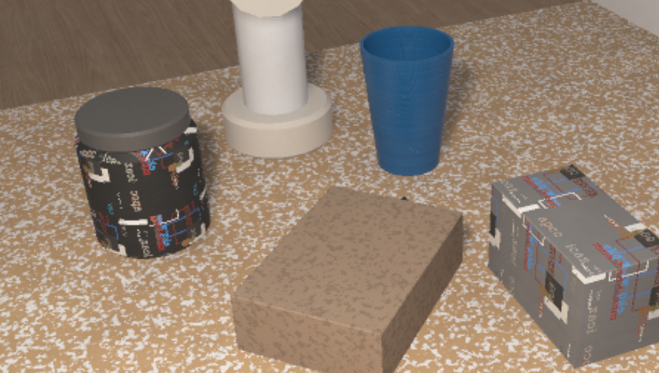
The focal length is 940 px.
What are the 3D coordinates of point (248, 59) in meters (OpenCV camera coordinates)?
(-0.067, -0.105, 0.800)

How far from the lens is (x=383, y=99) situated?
74.9 cm

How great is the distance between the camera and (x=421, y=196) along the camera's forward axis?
0.756 metres

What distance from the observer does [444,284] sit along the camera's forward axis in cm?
64.1

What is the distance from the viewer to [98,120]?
26.27 inches

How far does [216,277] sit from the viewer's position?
0.676m

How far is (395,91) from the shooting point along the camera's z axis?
2.422ft

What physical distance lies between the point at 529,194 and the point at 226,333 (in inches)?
8.68

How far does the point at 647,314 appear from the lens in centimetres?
56.6

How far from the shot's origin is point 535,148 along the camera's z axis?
0.814 metres

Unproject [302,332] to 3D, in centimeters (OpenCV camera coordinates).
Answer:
(-1.7, 8.9, 57.0)

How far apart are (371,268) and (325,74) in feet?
1.344
